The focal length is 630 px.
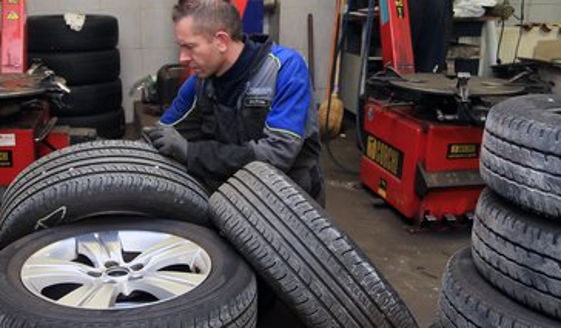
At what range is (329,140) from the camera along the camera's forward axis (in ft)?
16.5

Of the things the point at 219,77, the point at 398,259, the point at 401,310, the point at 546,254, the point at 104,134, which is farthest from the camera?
the point at 104,134

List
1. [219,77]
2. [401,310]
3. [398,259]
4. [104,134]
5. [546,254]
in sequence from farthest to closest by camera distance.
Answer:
1. [104,134]
2. [398,259]
3. [219,77]
4. [401,310]
5. [546,254]

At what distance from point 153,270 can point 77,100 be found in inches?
121

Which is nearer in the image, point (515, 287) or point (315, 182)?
point (515, 287)

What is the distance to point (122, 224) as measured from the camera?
6.37ft

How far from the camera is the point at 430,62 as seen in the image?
4770 millimetres

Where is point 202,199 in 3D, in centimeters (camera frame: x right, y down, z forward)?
(-25, 12, 203)

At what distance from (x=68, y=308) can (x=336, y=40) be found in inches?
164

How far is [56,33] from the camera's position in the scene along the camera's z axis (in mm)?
4437

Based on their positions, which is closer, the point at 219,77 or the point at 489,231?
the point at 489,231

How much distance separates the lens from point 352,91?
5618mm

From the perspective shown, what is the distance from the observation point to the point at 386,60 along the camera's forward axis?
165 inches

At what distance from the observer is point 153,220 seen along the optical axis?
1.97 m

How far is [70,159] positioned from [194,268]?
0.55 metres

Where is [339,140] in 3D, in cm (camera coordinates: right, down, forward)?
(50, -19, 542)

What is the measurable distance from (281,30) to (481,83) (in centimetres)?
224

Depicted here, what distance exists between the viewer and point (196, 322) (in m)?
1.46

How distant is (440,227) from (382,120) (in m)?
0.71

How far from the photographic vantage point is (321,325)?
5.46ft

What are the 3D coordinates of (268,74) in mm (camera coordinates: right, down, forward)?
(-45, -330, 2361)

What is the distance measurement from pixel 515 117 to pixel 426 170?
5.74ft

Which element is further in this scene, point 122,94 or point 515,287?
point 122,94
